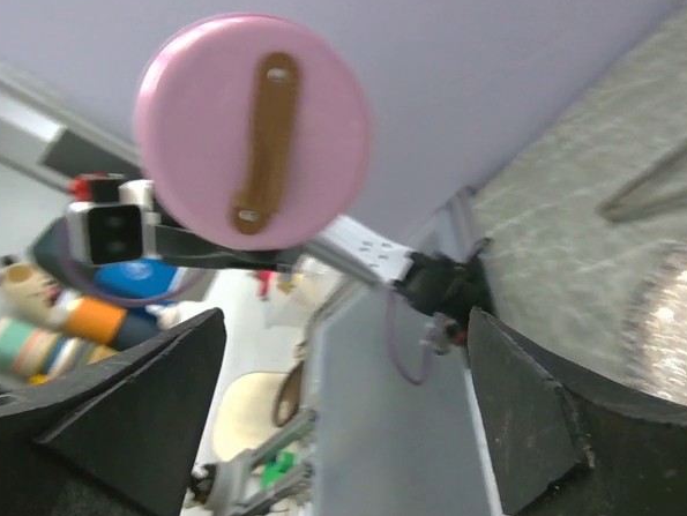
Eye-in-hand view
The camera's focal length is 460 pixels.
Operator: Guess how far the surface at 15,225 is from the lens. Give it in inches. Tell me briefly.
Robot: Roughly 107.3 inches from the viewpoint.
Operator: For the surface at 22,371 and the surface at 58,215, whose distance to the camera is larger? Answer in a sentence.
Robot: I'd go with the surface at 58,215.
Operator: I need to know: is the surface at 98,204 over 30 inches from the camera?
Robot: No
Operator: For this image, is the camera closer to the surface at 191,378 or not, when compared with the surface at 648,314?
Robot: Yes
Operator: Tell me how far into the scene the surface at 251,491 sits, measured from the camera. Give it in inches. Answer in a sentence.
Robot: The camera is 43.0 inches from the surface at 251,491.
